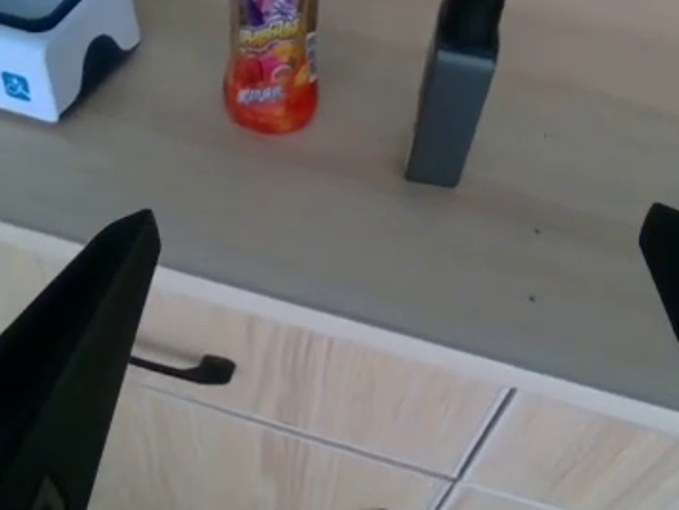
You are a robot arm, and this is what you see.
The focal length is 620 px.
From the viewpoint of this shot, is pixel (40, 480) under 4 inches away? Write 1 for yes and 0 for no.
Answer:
1
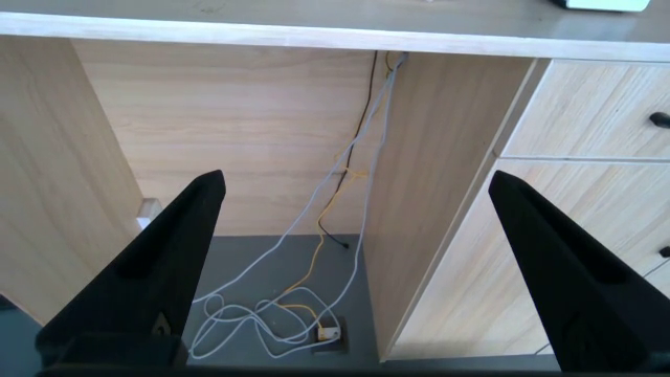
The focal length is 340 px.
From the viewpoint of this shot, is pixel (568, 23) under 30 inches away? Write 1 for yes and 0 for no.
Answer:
1
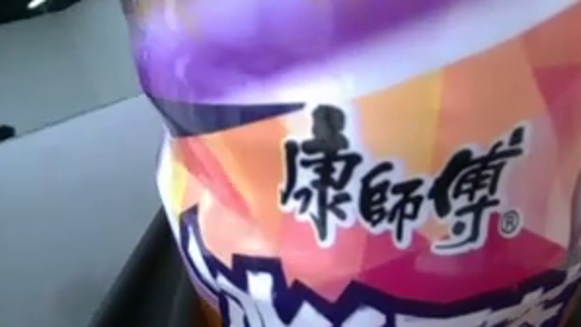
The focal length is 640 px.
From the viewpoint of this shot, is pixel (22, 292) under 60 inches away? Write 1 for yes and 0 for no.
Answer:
1
